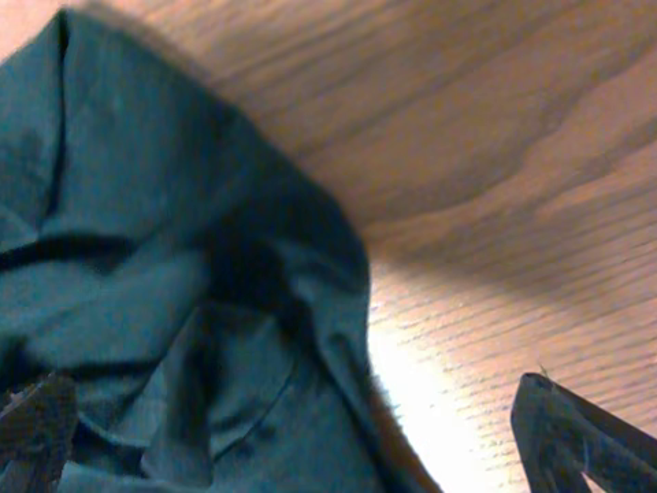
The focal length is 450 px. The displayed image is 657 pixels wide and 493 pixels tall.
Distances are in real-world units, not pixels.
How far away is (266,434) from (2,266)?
12.1cm

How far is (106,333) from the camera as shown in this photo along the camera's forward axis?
0.164 metres

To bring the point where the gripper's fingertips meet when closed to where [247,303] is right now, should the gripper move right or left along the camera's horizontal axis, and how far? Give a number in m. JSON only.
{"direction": "left", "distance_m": 0.022}

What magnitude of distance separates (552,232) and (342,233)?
69 millimetres

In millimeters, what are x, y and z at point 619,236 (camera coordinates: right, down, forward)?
(94, -3, 151)

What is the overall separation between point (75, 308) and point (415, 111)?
5.70 inches

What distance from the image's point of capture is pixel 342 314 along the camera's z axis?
0.514ft

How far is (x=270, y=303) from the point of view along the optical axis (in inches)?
6.26

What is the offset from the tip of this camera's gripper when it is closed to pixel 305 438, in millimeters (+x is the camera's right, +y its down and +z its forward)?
(-1, 34, 63)

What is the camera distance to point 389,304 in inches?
6.17

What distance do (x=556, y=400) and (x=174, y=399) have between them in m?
0.121

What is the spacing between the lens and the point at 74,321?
0.539ft

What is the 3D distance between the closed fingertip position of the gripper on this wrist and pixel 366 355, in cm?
6.7

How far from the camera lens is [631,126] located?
5.86 inches

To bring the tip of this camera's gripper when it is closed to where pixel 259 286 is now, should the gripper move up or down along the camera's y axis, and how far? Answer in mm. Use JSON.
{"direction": "up", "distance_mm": 20}

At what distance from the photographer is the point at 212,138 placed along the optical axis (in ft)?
0.517

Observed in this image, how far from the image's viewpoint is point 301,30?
15.5 centimetres

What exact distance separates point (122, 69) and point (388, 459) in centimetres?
17.1

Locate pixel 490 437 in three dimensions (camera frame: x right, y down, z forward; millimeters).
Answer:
(55, 65, 156)

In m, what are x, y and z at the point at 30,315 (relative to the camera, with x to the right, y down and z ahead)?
(-0.116, 0.027, 0.163)

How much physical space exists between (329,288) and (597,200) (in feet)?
0.303

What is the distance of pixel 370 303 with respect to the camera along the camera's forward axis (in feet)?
0.516
